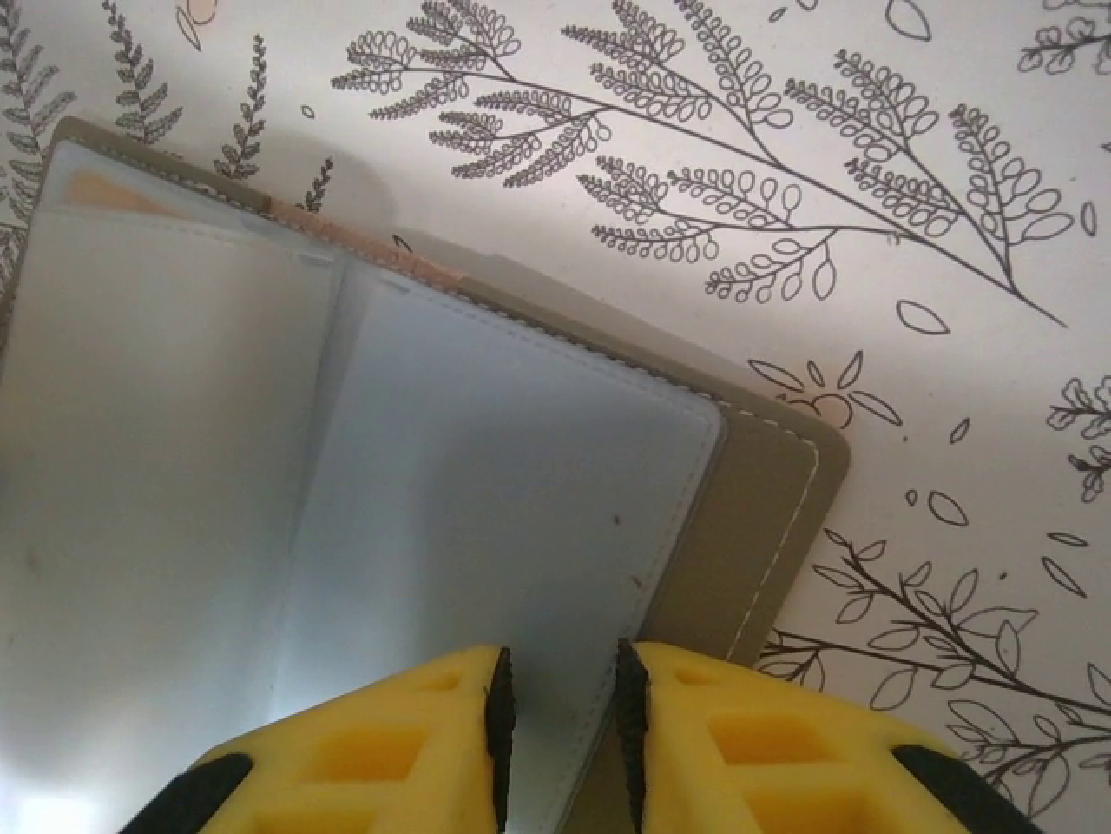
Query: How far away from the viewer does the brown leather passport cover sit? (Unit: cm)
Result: Around 8.6cm.
